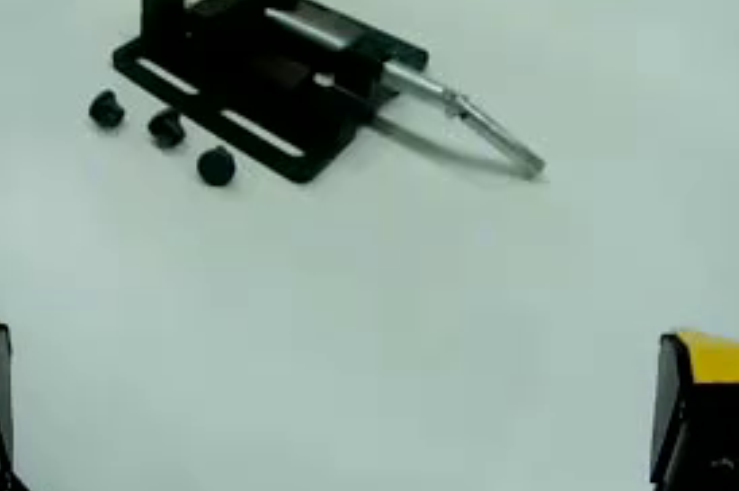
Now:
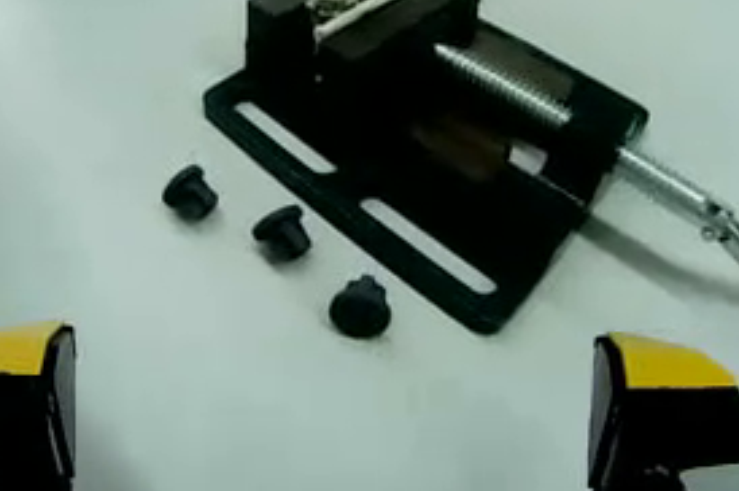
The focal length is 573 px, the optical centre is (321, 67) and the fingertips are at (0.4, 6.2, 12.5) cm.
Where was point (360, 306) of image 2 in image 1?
[215, 162]
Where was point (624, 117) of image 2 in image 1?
[387, 44]
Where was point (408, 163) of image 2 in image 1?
[248, 82]
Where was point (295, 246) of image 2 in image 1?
[174, 134]
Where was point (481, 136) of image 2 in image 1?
[295, 63]
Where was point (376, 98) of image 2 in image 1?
[226, 43]
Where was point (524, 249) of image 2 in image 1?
[325, 131]
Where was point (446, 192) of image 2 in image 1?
[272, 98]
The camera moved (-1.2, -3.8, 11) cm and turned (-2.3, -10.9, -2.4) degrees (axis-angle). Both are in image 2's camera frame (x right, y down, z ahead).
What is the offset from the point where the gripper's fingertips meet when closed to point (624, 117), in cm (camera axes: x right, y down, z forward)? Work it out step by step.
Same point in image 1: (387, 44)
Lens distortion: too large to triangulate
Depth by eye ≈ 17.6 cm
Right of the camera ≈ 10.3 cm
Down from the camera ≈ 1.7 cm
From the fingertips = (right, down, depth) - fingertips = (10.3, 1.7, 17.6) - (0.4, 6.2, 12.5) = (9.9, -4.5, 5.1) cm
Would closing now pinch that exact spot? no
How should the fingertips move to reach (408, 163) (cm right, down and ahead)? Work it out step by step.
Same point in image 1: (248, 82)
Lens distortion: small
With the camera's turn undone = (248, 82) rotated by (2.3, 10.9, 2.4) degrees = (357, 58)
Shift in y = 58 - 163 = -105 px
Pixels from centre = 58 - 67 = -9 px
Depth = (focal length * move down - pixels from centre * move ahead) / shift = (573 * (-3.8) - (-9) * 11) / (-105) = (-2177.4 - (-99)) / (-105) = -2078.4 / (-105) = 19.8 cm
Right of the camera = (x - centre x) * depth / focal length = (408 - 321) * 19.8 / 573 = 3.0 cm
Down from the camera = (y - centre y) * depth / focal length = (163 - 67) * 19.8 / 573 = 3.3 cm
From the fingertips = (right, down, depth) - fingertips = (3.0, 3.3, 19.8) - (0.4, 6.2, 12.5) = (2.6, -2.9, 7.3) cm
Would closing now pinch that exact spot? no
